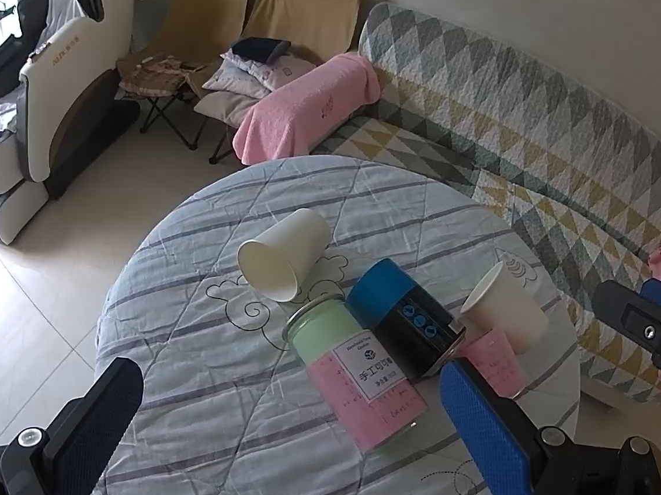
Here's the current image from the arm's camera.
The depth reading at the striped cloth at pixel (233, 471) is 26 cm.
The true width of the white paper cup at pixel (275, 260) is 6 cm.
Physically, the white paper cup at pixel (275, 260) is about 10 cm in length.
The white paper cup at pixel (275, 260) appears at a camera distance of 34 cm.
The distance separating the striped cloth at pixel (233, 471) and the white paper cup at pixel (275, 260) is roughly 19 cm.
